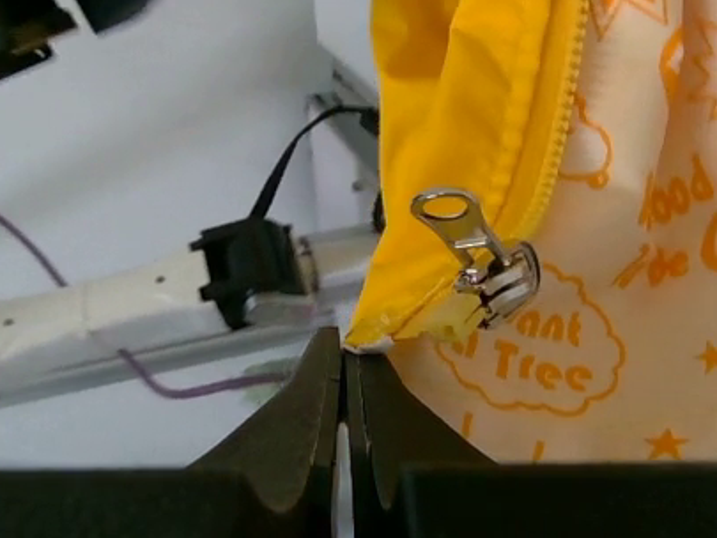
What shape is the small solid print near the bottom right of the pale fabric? A five-pointed star
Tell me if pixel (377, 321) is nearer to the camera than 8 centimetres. nope
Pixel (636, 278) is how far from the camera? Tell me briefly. Depth: 17.4 centimetres.
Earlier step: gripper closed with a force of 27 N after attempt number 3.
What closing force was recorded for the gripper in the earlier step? 27 N
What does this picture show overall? A dark two-fingered gripper is at the lower edge of a yellow zip with a metal pull, on pale fabric printed with orange words and doodles, with a robot arm-like part in the background.
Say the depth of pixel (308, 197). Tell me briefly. About 96.2 centimetres from the camera.
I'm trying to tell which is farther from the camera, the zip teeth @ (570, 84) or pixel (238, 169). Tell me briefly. Probably pixel (238, 169).
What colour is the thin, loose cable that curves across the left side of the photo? The thin cable is purple.
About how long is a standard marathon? A standard marathon is about 42.2 kilometres long.
